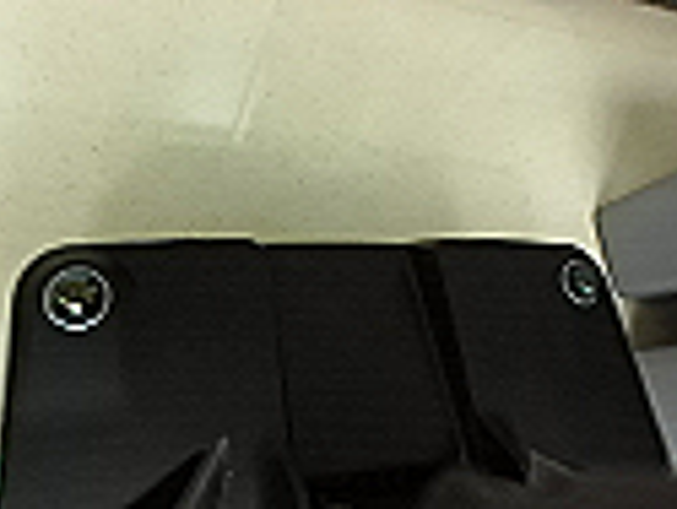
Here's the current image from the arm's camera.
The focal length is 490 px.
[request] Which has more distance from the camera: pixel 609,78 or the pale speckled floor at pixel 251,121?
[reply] Pixel 609,78, it's more distant.
